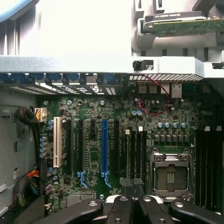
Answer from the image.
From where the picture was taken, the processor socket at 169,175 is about 31.5 centimeters away.
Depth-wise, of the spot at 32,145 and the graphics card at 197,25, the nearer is the graphics card at 197,25.
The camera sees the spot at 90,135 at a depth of 32.7 centimeters.
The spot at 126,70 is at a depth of 17.5 centimeters.
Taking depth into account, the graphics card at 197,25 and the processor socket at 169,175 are 25.0 centimeters apart.
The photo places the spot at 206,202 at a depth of 30.9 centimeters.
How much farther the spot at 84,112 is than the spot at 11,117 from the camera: 6.6 centimeters.
